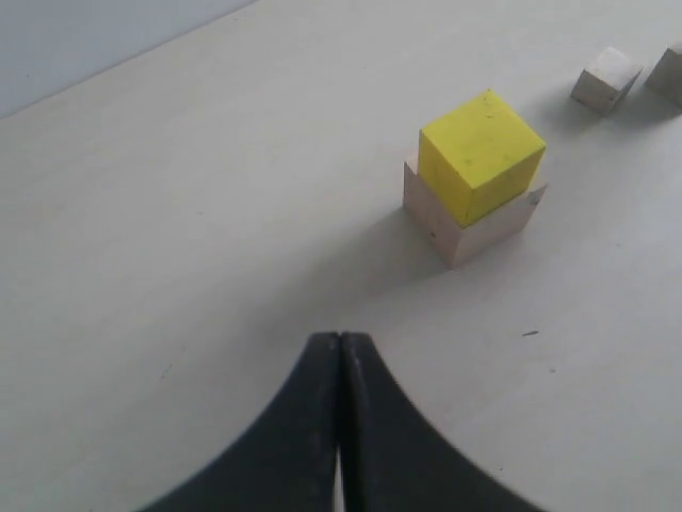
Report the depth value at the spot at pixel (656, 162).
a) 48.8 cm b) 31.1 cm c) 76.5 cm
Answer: a
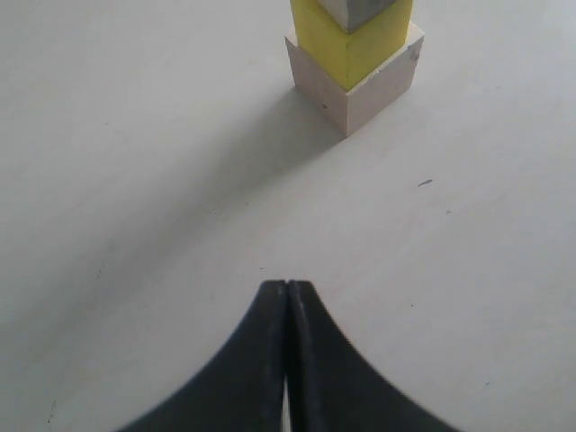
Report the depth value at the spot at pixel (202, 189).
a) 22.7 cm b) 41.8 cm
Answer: b
